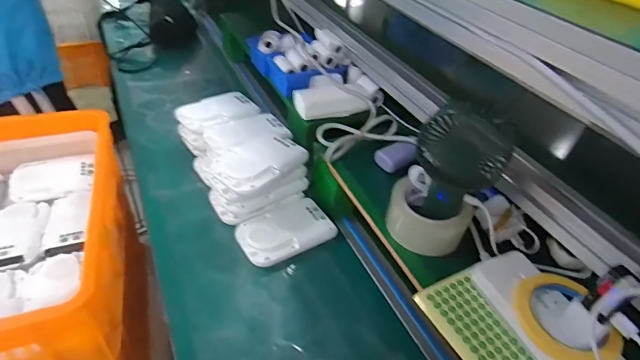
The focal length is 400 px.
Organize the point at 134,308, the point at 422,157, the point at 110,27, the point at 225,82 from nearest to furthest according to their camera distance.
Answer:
the point at 422,157
the point at 134,308
the point at 225,82
the point at 110,27

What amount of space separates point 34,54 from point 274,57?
0.488 metres

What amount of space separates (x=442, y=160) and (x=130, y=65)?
0.914m

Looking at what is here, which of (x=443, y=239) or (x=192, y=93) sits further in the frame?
(x=192, y=93)

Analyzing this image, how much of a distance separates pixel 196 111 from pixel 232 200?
9.49 inches

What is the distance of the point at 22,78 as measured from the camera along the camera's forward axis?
808 mm

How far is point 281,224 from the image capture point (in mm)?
669

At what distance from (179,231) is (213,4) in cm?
103.5

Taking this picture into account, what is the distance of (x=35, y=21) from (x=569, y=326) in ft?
3.328

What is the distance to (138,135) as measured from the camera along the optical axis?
0.874m

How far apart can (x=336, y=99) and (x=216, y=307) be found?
0.431m

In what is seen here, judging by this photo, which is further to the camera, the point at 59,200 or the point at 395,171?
the point at 59,200

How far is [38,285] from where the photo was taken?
1.992 ft

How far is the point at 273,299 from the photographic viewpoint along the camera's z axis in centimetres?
58.6

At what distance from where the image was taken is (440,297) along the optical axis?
1.585 ft

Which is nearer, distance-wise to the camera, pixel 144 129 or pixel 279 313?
pixel 279 313

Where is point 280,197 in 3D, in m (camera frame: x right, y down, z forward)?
(-0.069, 0.031, 0.701)

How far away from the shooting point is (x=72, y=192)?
75.3 cm

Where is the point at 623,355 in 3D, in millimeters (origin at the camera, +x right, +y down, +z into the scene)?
(303, 175, 399)

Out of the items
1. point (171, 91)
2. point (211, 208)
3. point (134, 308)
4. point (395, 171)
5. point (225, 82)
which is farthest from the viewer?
point (225, 82)

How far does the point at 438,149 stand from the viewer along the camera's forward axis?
1.594 feet

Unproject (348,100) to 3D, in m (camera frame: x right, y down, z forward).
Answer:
(0.055, -0.153, 0.769)

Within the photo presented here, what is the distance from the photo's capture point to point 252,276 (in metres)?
0.606
